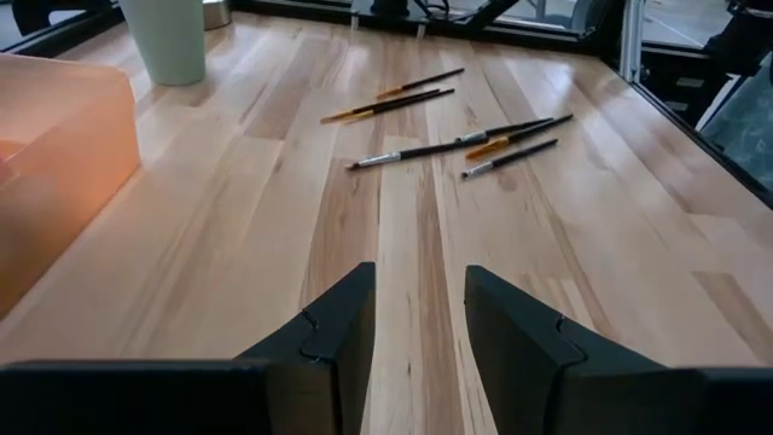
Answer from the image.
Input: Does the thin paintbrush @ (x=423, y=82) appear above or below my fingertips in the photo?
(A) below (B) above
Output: B
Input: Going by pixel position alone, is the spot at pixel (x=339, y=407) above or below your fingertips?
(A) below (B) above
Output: A
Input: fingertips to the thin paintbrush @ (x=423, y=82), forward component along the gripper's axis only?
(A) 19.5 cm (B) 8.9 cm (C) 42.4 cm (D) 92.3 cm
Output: C
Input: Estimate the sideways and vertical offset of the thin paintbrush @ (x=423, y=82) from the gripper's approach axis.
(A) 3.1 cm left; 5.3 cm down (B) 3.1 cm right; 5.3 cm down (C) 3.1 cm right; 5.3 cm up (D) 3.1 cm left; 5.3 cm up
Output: C
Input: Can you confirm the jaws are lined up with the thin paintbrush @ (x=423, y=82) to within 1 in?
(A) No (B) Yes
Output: A
